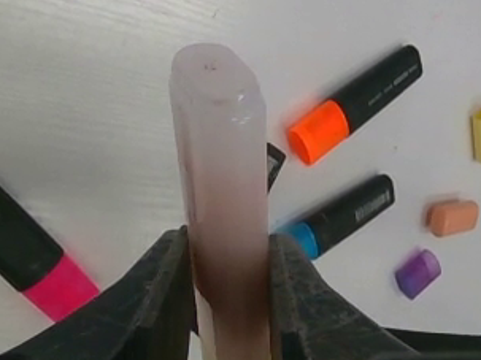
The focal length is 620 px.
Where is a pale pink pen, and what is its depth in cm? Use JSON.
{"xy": [216, 100], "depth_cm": 10.8}
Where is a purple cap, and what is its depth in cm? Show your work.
Location: (421, 267)
Edge pixels: (400, 290), (434, 255)
Apparent size = √((434 - 400)² + (290 - 255)²) = 49 px
Physical size ≈ 3.7 cm
Distance = focal length · physical size / apparent size = 620 · 3.7 / 49 = 46.8 cm
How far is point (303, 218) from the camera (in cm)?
38.5
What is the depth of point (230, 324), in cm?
14.3
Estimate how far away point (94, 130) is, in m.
0.293
